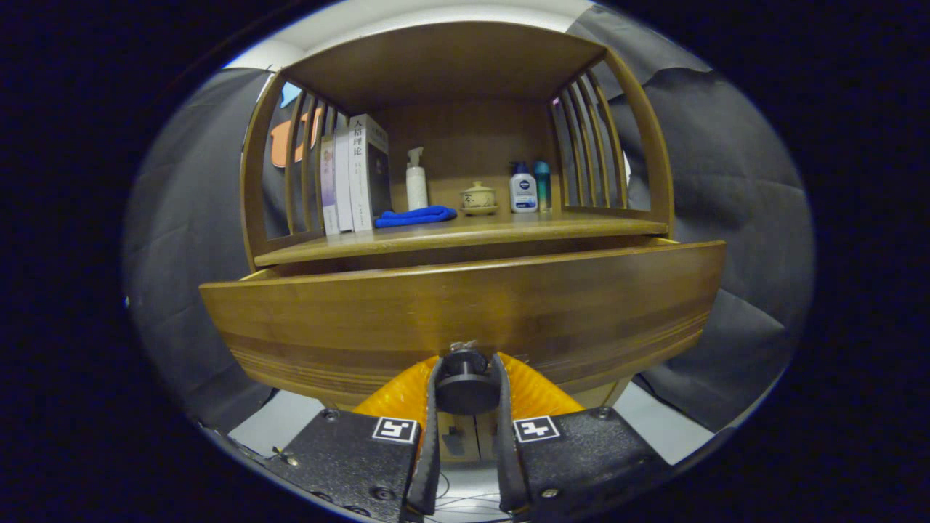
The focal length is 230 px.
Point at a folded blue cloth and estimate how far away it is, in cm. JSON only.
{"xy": [415, 216], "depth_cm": 40.4}
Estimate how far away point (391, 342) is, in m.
0.14
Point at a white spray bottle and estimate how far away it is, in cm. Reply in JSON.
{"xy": [416, 180], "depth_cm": 47.4}
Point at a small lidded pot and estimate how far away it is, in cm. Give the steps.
Position in the image: (478, 197)
Edge pixels: (461, 199), (496, 197)
Size in pixels = sqrt((496 - 461)**2 + (199 - 197)**2) = 35 px
True size ~ 7.4 cm
Depth = focal length * true size / size in pixels = 230 * 7.4 / 35 = 48.6 cm
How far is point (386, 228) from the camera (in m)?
0.38
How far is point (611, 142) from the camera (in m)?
0.28
